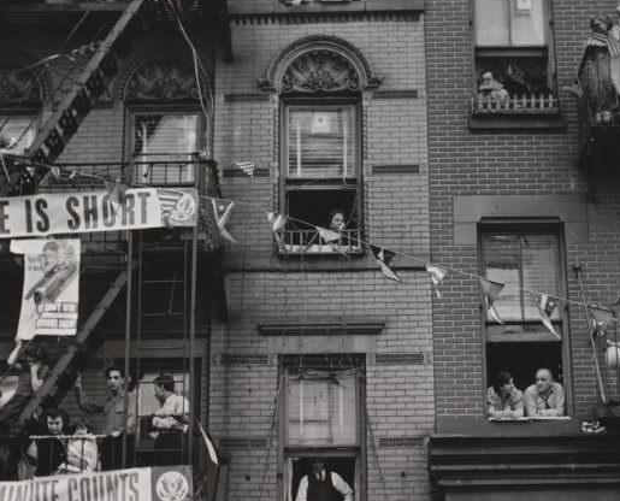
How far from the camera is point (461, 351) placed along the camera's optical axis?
17253 millimetres

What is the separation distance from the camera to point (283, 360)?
57.1ft

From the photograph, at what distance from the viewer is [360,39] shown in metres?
18.7

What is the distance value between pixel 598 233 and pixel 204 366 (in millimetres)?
5411

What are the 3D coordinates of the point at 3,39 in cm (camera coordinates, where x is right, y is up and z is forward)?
(-416, 285, 1874)

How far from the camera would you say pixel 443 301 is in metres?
17.5

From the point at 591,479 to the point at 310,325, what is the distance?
4.02 m

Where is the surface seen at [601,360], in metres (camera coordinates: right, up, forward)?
(3.62, -1.37, 16.75)

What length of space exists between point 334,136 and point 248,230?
5.99 feet

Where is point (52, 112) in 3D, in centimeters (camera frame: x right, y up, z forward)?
(-323, 172, 1728)

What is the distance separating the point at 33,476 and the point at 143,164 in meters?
4.09

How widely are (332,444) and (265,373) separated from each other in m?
1.24

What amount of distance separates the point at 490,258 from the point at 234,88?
13.6 feet

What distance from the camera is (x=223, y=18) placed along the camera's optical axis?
18360 mm

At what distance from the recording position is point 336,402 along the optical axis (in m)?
17.3

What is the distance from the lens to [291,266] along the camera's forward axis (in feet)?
57.9

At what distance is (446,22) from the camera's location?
18.8 metres

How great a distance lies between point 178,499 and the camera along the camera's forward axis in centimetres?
1530
